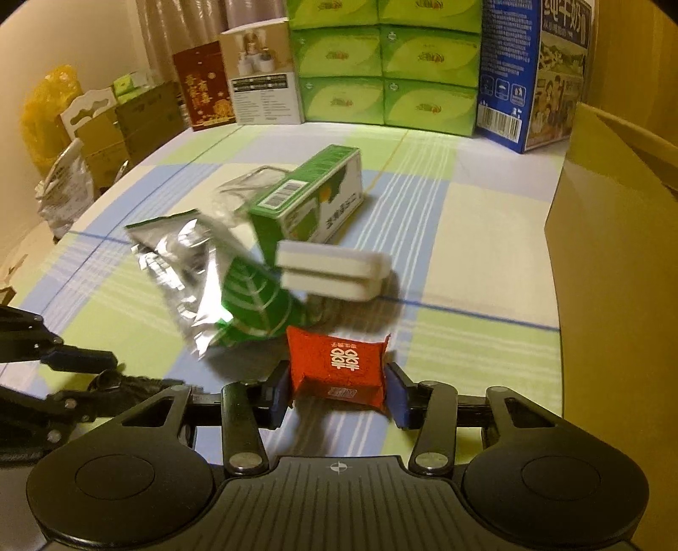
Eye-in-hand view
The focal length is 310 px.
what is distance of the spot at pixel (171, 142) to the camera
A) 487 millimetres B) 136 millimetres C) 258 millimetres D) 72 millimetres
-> A)
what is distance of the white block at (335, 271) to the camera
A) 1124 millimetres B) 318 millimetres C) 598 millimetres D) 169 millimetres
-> D)
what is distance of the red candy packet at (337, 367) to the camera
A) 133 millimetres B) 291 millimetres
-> A)
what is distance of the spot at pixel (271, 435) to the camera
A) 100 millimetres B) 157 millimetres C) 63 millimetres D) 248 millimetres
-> B)
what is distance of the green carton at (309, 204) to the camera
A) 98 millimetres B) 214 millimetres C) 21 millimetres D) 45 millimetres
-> B)
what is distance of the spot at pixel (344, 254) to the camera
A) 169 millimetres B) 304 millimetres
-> A)
